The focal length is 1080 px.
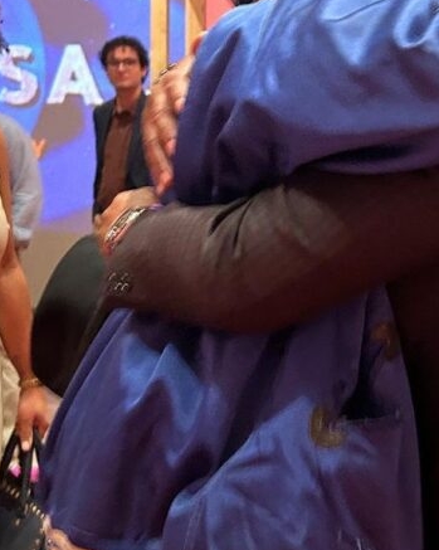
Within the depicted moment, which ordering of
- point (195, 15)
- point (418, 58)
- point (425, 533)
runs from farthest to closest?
point (195, 15) → point (425, 533) → point (418, 58)

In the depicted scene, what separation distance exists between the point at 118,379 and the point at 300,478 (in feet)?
0.59

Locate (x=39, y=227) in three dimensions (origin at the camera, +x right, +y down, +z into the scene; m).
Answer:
(-1.00, -0.27, 6.21)

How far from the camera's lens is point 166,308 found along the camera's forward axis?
0.90 metres

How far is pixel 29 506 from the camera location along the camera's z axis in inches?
84.7

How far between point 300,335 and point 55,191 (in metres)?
5.80

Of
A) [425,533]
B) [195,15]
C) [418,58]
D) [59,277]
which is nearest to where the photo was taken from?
[418,58]

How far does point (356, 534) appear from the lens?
0.84 m

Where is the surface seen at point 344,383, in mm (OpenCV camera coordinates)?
(99, 86, 854)

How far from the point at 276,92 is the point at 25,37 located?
18.8 ft

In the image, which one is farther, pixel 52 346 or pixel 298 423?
pixel 52 346

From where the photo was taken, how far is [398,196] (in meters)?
0.82

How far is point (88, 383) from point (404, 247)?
11.9 inches

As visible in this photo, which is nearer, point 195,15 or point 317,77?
point 317,77

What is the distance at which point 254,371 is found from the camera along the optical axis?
34.3 inches

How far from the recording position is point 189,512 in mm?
846

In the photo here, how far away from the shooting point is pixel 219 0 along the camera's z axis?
573 centimetres

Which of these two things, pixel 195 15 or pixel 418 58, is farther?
pixel 195 15

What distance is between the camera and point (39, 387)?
2221mm

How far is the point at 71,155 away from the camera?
21.6ft

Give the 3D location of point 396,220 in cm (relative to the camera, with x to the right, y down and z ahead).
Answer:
(14, -4, 82)

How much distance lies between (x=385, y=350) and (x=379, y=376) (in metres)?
0.02

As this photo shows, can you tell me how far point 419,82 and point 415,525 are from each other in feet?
1.19
